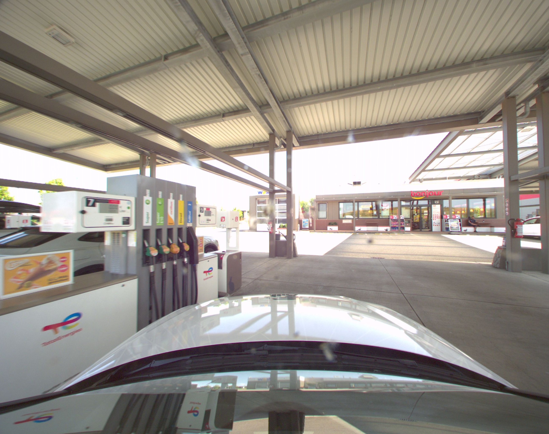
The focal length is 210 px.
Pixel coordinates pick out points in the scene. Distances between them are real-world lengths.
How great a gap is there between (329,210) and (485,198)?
554 inches

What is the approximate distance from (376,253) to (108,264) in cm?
858

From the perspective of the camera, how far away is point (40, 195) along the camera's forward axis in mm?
17324

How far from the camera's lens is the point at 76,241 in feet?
9.93

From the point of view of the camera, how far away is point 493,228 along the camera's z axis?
16.7 meters

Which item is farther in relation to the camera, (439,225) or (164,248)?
(439,225)

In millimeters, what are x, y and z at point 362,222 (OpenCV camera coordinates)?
(8239, 634, 20193)

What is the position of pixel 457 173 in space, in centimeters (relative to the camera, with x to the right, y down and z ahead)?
(1569, -368, 1800)

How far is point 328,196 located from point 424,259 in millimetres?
14636

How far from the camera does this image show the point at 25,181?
606 cm

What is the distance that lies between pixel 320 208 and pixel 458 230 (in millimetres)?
12362

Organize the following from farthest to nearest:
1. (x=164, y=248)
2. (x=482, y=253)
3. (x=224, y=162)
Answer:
(x=482, y=253) → (x=224, y=162) → (x=164, y=248)

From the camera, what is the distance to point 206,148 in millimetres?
3173

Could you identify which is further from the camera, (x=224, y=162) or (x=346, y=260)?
(x=346, y=260)

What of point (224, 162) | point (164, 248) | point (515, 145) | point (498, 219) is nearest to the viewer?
point (164, 248)

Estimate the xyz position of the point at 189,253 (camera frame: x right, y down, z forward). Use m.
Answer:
(-1.25, 0.52, 2.91)

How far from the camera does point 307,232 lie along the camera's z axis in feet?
62.5

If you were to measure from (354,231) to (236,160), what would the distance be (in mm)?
16918

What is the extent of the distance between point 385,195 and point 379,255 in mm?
13551

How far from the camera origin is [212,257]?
3.47 meters

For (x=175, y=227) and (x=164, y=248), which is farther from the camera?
(x=175, y=227)

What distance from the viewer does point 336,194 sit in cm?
2109

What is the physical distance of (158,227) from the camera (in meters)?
2.55
